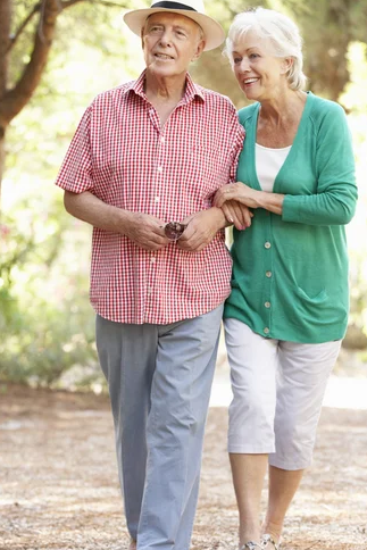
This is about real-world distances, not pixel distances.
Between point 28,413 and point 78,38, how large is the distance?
14.6ft

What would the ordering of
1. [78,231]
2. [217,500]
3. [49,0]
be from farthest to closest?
1. [78,231]
2. [49,0]
3. [217,500]

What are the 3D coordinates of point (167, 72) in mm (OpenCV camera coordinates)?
(-53, -669, 6370)

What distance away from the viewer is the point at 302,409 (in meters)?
6.51

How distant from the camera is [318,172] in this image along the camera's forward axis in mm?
6378

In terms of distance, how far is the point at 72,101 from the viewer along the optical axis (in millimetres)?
23349

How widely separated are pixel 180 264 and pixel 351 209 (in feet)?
1.94

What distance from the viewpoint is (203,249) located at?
21.1 ft

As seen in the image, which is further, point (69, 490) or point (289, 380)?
point (69, 490)

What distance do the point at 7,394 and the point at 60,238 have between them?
31.8ft

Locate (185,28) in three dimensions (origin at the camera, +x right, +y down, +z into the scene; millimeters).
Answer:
(8, -828, 6498)

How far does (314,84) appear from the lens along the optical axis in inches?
925

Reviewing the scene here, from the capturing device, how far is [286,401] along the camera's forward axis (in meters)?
6.52

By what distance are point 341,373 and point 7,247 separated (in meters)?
4.38

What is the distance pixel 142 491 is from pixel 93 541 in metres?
0.79

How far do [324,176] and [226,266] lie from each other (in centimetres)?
50

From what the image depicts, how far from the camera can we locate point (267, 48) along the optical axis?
6382 millimetres

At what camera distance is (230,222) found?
639 cm

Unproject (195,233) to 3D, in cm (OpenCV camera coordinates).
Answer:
(4, -13, 617)

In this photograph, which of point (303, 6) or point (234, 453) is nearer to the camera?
point (234, 453)

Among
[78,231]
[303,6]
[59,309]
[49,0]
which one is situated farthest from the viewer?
[78,231]

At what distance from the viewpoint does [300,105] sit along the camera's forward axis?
21.4 feet

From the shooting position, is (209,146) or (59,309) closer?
(209,146)
